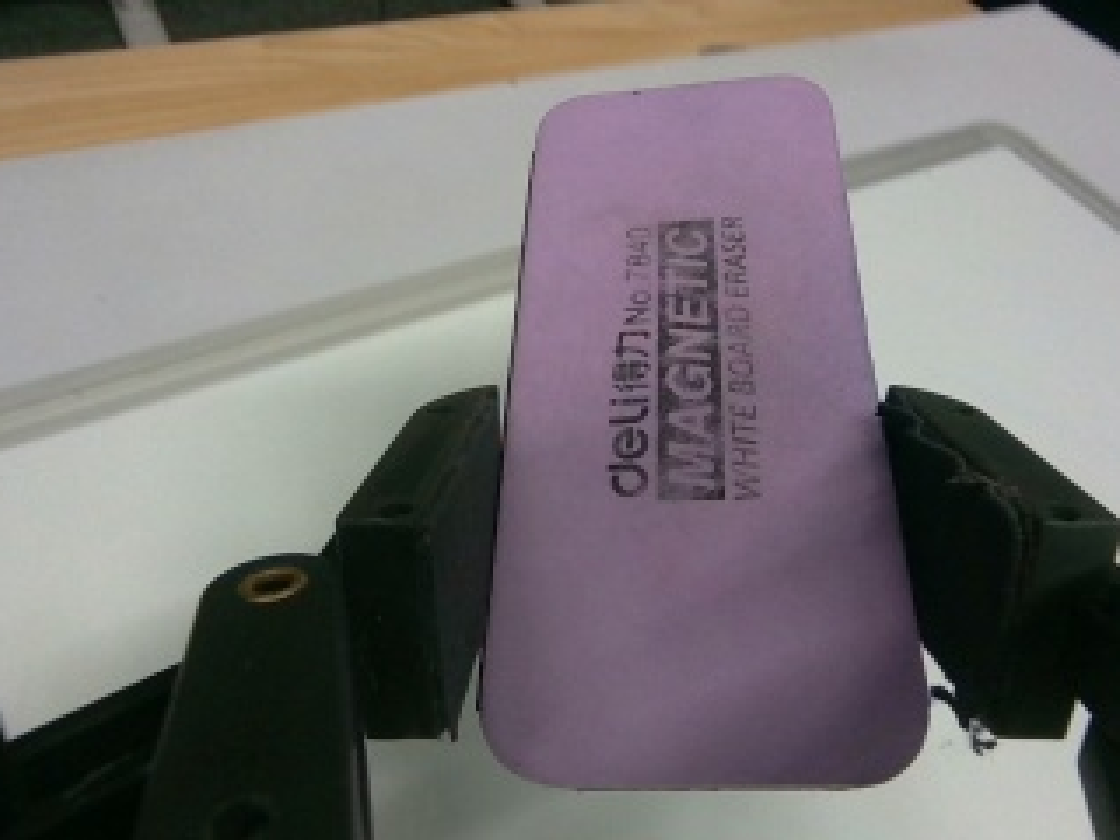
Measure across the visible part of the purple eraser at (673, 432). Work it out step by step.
Actual size ≈ 4.8 cm
Opposite edges: (509, 432), (880, 432)
Size in the image = 880 − 509 = 371 px
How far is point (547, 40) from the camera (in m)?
0.400
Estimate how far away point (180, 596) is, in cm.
16.6
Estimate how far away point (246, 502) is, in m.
0.182
